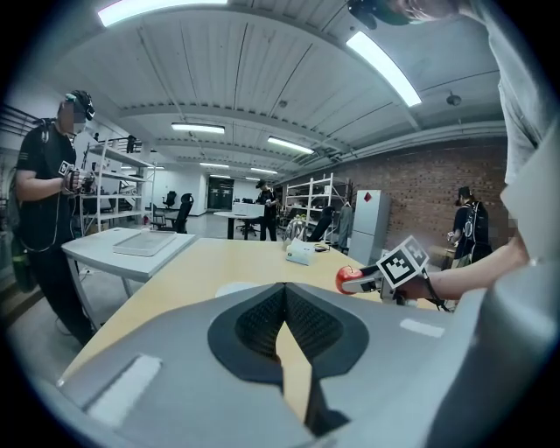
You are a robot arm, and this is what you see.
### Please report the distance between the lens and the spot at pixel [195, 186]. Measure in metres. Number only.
4.716

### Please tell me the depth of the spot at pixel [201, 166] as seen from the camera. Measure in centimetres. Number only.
469.1

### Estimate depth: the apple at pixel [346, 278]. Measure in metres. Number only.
0.316

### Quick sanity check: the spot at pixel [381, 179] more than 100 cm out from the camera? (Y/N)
Y

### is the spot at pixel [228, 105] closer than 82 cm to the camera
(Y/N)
N

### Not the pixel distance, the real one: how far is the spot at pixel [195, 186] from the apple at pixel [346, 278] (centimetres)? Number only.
592.1

